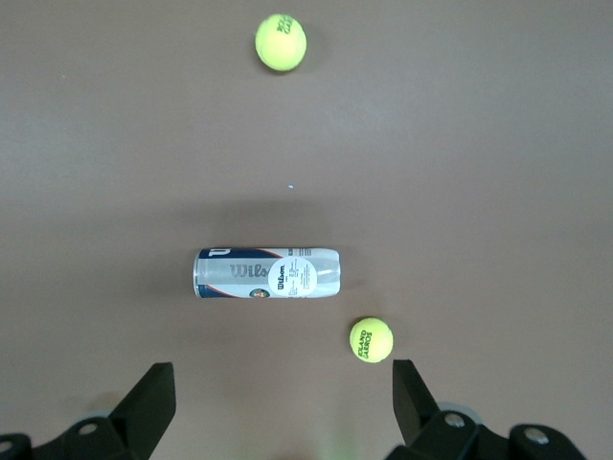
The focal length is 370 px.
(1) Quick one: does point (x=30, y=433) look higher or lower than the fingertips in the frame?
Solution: In the frame, point (x=30, y=433) appears lower than the fingertips.
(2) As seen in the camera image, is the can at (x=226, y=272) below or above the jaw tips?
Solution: The can at (x=226, y=272) appears above the jaw tips in the camera image.
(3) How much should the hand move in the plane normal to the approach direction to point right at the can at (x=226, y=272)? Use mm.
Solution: Go 104 mm left and 42 mm down.
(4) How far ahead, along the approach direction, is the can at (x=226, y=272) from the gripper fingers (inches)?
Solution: Estimated 14.4 in.
